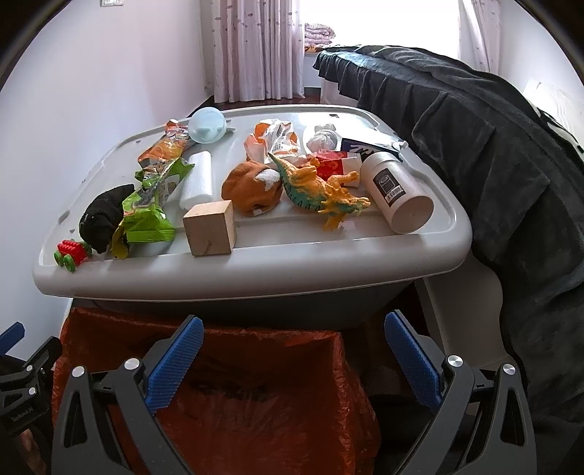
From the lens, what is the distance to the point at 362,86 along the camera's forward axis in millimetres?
506

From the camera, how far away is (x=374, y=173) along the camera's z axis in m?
0.20

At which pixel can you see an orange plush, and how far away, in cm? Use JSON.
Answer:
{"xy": [252, 186], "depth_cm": 20.1}

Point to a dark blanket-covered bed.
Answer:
[493, 164]

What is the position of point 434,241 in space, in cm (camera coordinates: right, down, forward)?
(13.9, -1.1, 19.1)

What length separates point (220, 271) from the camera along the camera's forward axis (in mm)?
174

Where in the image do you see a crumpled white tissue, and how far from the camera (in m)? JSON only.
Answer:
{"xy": [321, 139], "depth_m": 0.272}

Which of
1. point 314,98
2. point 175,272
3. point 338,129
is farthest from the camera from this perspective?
point 314,98

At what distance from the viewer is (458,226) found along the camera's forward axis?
0.672ft

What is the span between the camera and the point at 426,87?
0.28 m

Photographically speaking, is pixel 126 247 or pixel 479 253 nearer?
pixel 126 247

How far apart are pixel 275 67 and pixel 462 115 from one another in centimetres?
190.2

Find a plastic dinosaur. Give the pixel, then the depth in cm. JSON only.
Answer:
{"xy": [318, 186], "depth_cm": 19.8}

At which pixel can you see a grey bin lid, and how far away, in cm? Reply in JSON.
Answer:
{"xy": [256, 267], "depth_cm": 17.6}

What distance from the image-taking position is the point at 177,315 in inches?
8.57

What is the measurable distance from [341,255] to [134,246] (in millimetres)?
212

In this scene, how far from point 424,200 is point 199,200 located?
0.22m

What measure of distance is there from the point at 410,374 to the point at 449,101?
392 millimetres

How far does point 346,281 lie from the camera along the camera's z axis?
0.18 m

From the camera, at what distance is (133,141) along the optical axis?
399 mm

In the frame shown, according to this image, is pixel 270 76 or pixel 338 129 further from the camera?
pixel 270 76

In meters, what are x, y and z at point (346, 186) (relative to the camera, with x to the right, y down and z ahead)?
(0.051, -0.065, 0.210)

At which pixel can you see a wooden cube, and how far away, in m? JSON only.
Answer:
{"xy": [210, 228], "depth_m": 0.167}
